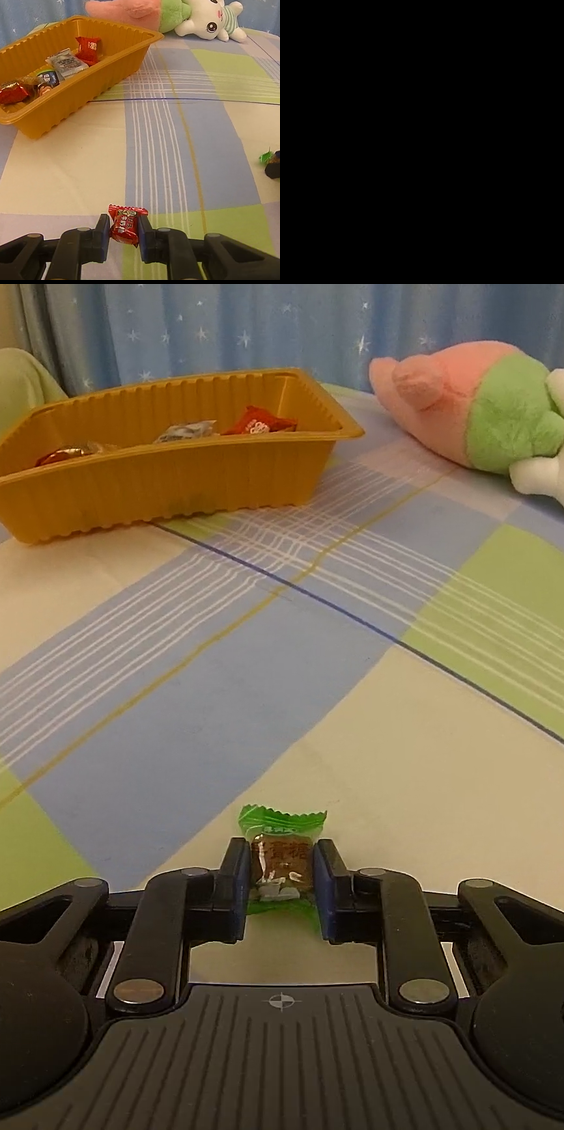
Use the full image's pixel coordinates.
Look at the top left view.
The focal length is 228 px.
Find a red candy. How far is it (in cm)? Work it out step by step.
Pixel: (125, 226)
Edges: (119, 242), (129, 206)
Span in the image = √((129 − 119)² + (242 − 206)²) = 37 px
Real span ≈ 2.7 cm
Depth = focal length × real span / span in the image = 228 × 2.7 / 37 = 16.6 cm
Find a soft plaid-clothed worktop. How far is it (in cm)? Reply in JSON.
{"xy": [160, 154], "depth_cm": 25.4}
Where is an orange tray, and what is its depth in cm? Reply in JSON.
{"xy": [81, 102], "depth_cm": 28.8}
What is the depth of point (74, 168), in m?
0.245
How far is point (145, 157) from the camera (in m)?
0.252
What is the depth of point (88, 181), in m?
0.235
